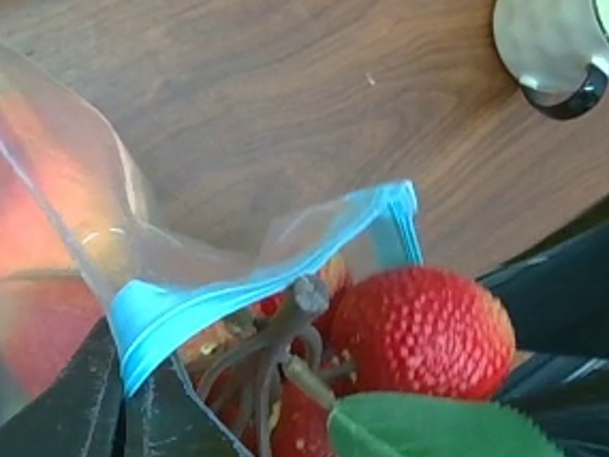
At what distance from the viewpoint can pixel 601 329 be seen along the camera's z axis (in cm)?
28.4

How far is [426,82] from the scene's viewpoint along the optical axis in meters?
0.535

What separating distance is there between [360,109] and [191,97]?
0.109 m

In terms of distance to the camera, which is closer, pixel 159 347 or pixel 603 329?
pixel 159 347

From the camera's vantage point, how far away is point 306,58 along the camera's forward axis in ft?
1.619

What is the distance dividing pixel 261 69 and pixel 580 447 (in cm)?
30.6

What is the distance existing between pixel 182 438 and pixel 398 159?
439mm

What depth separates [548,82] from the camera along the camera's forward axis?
54.2cm

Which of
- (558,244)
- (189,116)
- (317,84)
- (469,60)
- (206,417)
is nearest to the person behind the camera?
(206,417)

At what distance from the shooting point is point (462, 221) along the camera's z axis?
54.4cm

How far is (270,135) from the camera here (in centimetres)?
47.9

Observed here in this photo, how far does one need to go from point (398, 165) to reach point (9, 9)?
0.248m

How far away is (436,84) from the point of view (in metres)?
0.539

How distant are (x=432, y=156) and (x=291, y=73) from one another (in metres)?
0.108

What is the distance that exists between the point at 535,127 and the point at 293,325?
434mm

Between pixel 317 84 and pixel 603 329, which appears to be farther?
pixel 317 84

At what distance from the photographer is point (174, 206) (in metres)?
0.448

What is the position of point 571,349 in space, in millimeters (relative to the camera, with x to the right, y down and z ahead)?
(86, 39, 288)

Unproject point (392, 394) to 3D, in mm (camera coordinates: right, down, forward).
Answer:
(17, 33, 171)

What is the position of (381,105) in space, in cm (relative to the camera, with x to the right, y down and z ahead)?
(4.5, -7.5, 51.8)

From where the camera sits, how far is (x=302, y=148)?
19.27 inches

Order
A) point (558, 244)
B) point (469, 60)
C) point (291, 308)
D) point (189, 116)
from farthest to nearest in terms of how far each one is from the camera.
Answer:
point (469, 60), point (189, 116), point (558, 244), point (291, 308)

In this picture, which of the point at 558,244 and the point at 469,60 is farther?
the point at 469,60
